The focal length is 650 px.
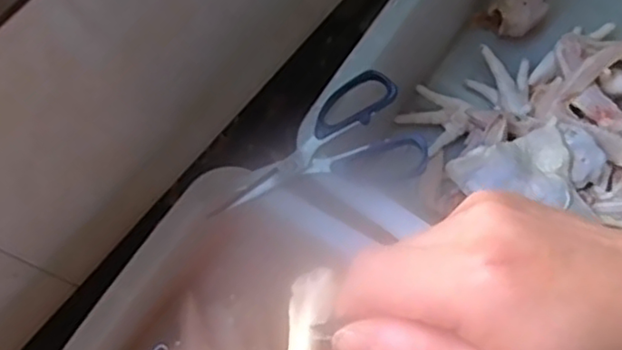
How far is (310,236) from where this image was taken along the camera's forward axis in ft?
1.76

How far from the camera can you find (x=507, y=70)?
68.6cm

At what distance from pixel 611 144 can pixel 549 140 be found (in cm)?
7.2

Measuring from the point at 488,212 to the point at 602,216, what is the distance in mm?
447

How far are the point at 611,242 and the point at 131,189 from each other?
0.42 meters

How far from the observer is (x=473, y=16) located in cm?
72.9

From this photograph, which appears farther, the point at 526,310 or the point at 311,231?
the point at 311,231

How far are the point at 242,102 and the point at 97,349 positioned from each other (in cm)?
25.5

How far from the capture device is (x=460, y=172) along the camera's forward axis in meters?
0.61

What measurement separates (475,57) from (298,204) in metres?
0.31

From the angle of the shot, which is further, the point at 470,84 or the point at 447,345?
the point at 470,84

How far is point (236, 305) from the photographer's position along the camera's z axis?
1.792 ft

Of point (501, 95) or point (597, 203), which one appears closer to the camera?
point (597, 203)

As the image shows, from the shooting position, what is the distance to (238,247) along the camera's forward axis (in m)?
0.54

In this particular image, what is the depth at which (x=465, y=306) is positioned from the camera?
0.659 feet

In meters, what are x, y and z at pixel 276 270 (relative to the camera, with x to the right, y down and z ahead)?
(-0.028, 0.080, 0.544)

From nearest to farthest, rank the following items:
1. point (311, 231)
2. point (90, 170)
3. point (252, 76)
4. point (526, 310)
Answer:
1. point (526, 310)
2. point (90, 170)
3. point (311, 231)
4. point (252, 76)

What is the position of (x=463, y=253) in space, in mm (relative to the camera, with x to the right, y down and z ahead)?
(48, 25, 206)

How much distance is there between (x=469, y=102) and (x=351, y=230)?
0.811 feet

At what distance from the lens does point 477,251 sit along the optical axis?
0.671 feet

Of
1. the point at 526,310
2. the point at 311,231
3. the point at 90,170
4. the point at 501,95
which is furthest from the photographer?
the point at 501,95

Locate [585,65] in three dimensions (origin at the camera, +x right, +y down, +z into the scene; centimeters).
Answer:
(27.8, -11.1, 65.9)

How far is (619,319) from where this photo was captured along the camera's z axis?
0.655 ft
